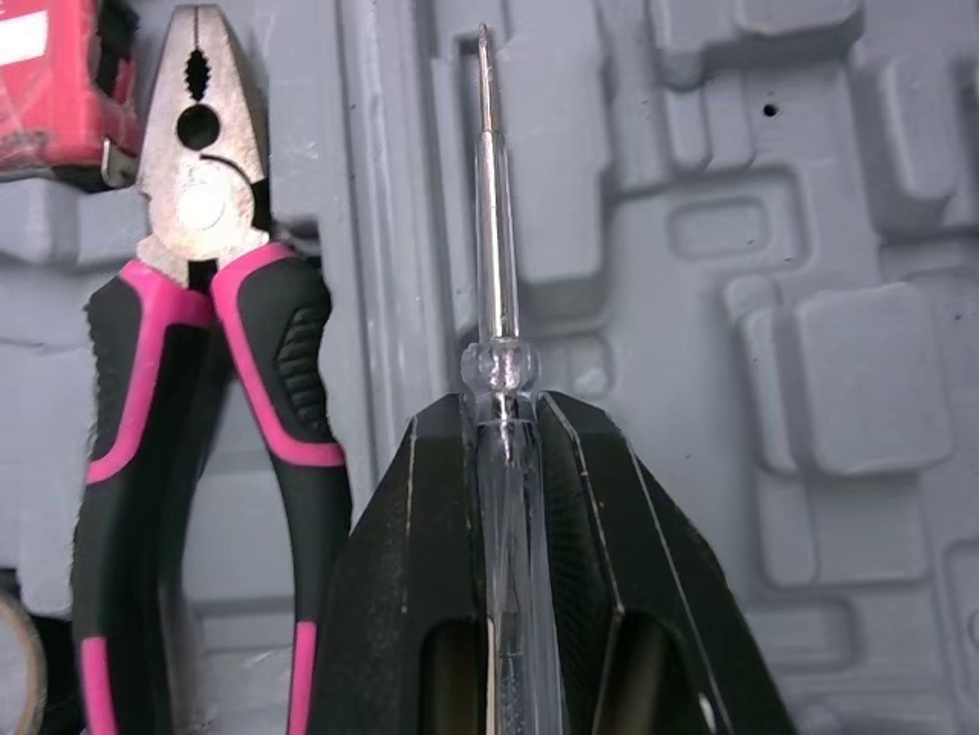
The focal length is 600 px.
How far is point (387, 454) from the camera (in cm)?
11.2
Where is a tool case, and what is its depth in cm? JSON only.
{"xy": [745, 175], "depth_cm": 11.2}
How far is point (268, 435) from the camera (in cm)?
11.0
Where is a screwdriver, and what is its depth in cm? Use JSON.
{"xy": [497, 359], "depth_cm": 10.3}
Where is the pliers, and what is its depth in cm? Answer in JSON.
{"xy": [202, 179], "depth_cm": 12.0}
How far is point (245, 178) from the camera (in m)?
0.119
